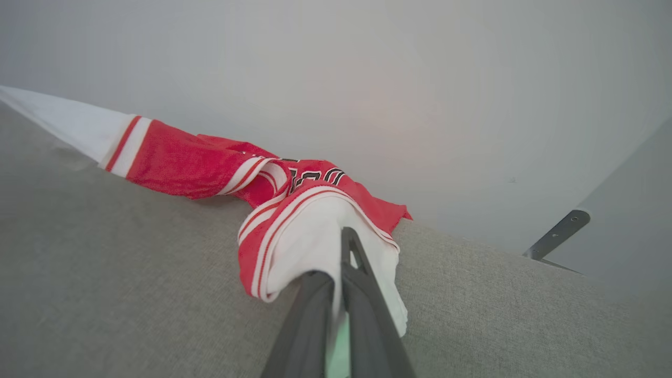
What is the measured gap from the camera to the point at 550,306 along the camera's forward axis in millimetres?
223

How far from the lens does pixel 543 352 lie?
19.3 centimetres

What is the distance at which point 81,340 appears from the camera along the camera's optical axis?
16.5cm

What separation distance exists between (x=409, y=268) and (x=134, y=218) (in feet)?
0.858

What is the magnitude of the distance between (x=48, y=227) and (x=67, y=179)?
0.235ft

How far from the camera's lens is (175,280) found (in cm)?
20.2

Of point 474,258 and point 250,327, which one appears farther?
point 474,258

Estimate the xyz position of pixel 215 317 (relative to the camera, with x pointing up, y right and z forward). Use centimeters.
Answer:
(-9.3, -8.5, 18.5)

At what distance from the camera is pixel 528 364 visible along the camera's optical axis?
0.185 m

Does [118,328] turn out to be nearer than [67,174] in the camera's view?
Yes

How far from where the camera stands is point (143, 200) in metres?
0.259

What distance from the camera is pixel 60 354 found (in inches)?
6.21

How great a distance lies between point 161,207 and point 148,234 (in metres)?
0.034

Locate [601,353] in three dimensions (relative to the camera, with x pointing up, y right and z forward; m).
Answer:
(-0.135, 0.220, 0.197)

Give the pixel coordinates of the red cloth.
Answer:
(184, 162)

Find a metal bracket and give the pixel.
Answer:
(556, 233)

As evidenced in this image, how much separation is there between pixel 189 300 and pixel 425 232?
22.1cm

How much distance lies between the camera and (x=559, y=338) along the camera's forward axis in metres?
0.202
